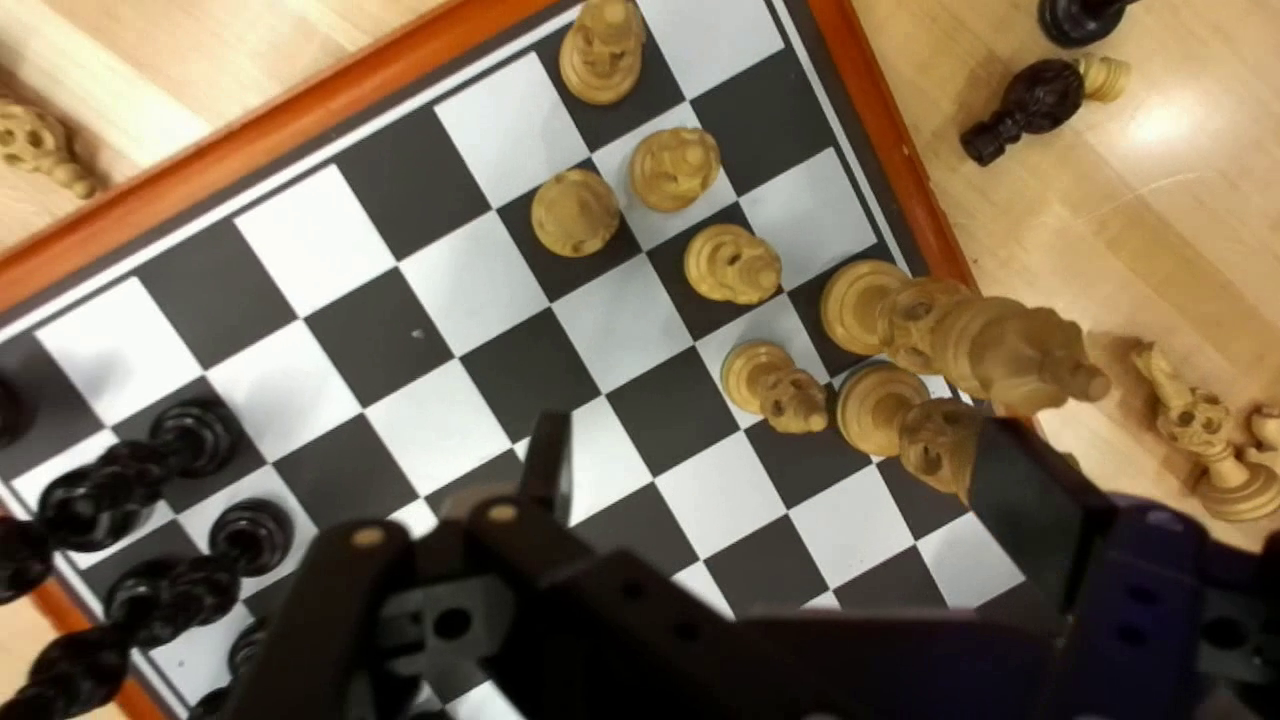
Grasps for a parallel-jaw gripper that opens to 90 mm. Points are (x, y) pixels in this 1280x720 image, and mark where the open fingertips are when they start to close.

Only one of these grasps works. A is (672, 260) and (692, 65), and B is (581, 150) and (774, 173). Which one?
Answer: A

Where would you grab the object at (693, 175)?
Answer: [[647, 101], [709, 223]]

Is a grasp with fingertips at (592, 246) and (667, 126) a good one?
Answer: No

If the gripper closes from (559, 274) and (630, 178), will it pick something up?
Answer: Yes

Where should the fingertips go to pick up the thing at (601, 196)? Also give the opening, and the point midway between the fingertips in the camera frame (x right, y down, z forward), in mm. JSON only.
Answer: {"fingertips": [[502, 181], [646, 242]], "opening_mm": 47, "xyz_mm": [-20, -46, 225]}

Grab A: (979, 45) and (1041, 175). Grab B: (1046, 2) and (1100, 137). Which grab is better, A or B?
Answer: A

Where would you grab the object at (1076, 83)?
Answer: [[923, 92], [1096, 141]]

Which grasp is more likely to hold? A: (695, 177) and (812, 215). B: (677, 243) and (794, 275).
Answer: B

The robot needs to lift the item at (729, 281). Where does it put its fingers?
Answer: [[679, 253], [790, 278]]

